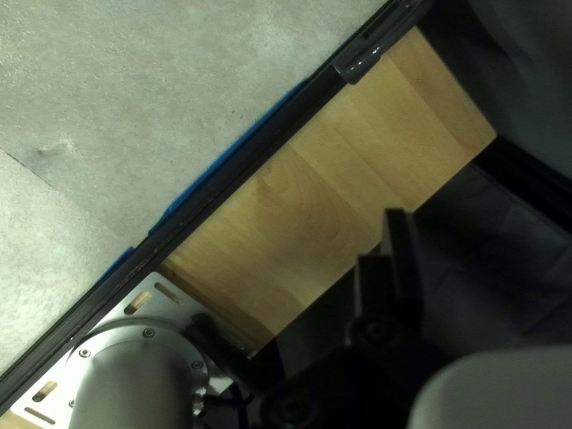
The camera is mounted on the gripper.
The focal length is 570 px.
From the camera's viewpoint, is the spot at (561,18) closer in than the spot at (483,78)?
Yes.

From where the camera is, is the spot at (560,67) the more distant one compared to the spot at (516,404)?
Yes.

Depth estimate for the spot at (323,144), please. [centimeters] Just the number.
47.8

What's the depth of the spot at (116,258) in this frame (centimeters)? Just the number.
48.7

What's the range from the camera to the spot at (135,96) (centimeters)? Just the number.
43.7

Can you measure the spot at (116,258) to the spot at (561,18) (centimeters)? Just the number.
40.3

